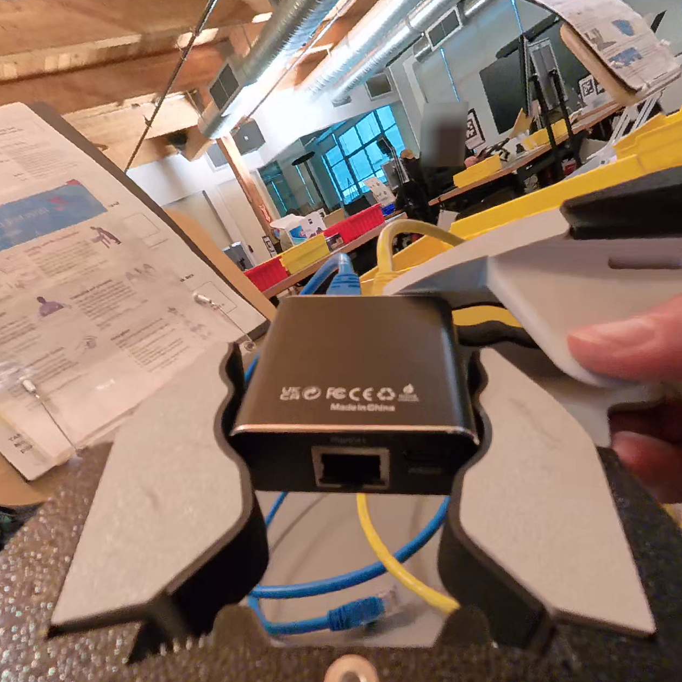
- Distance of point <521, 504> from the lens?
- Roughly 7.2 cm.
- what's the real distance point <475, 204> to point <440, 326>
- 375.5 cm or so.
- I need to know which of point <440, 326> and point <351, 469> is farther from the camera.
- Point <440, 326> is deeper.
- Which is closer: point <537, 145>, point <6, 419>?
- Point <6, 419> is closest.
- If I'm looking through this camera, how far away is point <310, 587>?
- I'd say 22.2 cm.
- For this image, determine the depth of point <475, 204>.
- 356.7 cm or so.
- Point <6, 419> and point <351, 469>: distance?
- That's roughly 41.1 cm.
